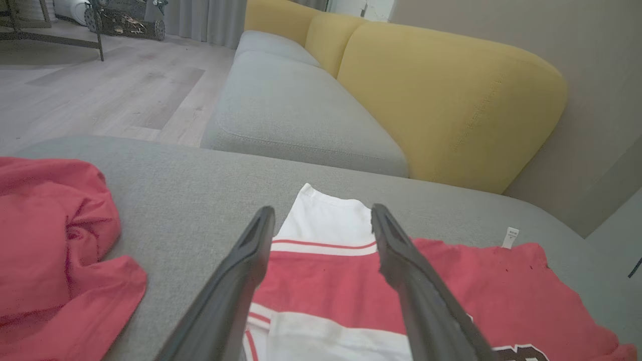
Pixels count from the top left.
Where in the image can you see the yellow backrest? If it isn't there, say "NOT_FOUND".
(441,95)
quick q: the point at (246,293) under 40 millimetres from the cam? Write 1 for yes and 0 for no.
0
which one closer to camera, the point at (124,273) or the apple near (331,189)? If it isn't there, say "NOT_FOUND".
NOT_FOUND
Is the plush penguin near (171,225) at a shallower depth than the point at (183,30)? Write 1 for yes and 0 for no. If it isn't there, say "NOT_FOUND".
NOT_FOUND
